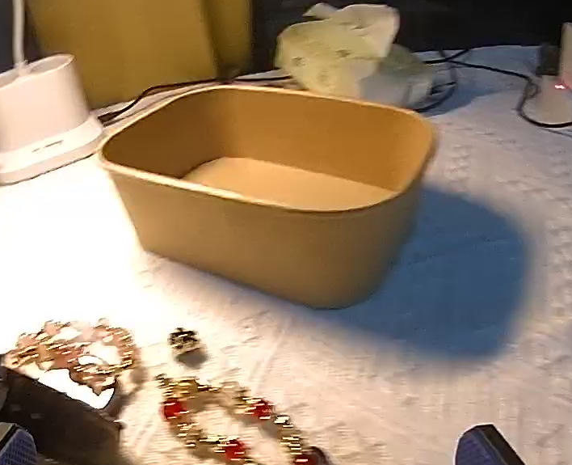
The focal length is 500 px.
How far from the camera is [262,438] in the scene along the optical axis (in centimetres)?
16.7

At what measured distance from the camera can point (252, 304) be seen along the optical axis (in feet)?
0.741

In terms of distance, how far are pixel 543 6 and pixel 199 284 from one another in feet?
2.029

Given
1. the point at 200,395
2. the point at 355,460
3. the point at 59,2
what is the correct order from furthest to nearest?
1. the point at 59,2
2. the point at 200,395
3. the point at 355,460

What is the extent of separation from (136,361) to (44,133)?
27.8 centimetres

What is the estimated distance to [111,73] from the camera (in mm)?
451

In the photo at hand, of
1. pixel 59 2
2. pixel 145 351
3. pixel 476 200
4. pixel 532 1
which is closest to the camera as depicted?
pixel 145 351

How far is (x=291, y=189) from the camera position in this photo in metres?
0.294

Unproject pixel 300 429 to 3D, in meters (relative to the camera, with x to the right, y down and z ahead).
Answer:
(0.006, 0.071, 0.169)

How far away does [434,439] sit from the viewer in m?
0.162

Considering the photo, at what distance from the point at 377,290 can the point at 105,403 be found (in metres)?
0.130

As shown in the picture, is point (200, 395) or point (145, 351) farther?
point (145, 351)

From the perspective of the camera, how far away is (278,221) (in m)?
0.192

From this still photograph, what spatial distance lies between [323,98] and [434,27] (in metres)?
0.344

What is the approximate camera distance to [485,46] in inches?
22.33

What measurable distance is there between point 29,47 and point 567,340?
50.1cm

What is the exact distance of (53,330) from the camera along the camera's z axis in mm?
207

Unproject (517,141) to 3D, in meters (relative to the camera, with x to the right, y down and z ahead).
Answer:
(0.177, -0.072, 0.348)

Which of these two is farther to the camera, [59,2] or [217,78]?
[217,78]

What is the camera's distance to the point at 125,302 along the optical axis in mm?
232

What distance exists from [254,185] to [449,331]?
0.493 ft

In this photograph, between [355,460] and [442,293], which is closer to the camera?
[355,460]

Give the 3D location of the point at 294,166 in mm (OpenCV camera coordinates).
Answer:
(6, -41, 311)
